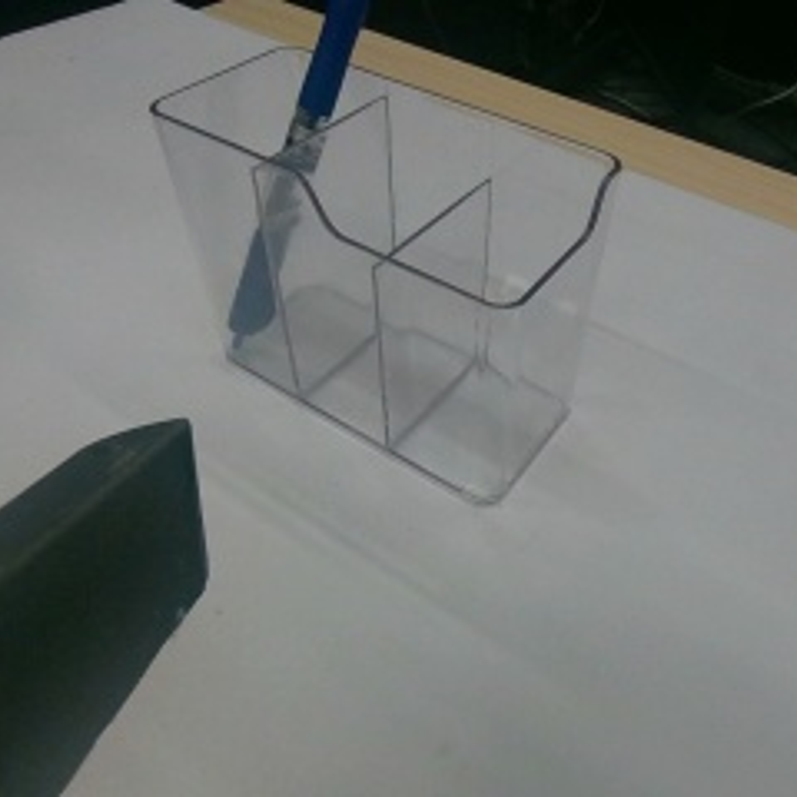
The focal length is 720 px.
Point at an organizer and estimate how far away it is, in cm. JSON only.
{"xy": [400, 210], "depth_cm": 25.1}
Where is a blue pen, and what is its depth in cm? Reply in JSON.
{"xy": [254, 307], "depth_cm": 24.0}
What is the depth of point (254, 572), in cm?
22.1
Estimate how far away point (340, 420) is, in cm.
25.8
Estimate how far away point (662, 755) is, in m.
0.190
